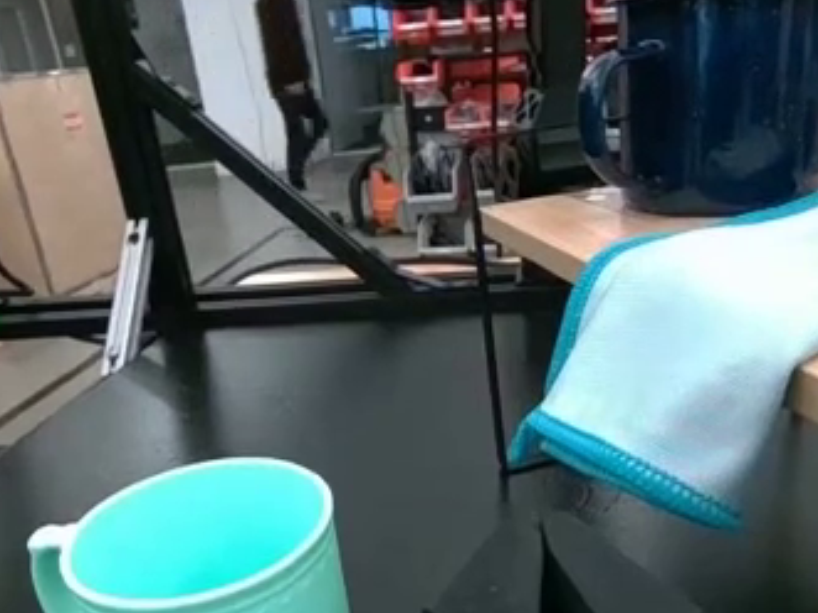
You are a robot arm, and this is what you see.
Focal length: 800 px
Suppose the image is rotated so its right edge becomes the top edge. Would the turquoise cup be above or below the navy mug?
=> Below.
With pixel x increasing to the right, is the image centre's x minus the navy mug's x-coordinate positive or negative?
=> Negative.
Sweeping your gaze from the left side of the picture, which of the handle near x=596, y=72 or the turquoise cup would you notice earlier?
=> The turquoise cup.
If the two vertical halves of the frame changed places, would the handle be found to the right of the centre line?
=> No.
